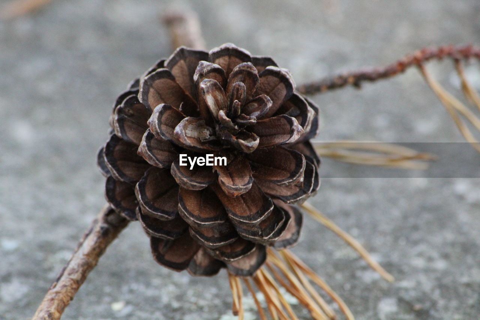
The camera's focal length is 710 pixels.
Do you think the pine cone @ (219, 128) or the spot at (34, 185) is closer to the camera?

the pine cone @ (219, 128)

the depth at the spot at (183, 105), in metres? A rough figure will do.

0.16 m

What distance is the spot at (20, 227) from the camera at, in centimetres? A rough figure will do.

21 cm

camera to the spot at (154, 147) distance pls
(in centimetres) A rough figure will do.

15 cm

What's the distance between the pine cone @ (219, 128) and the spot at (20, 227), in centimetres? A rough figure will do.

8 cm

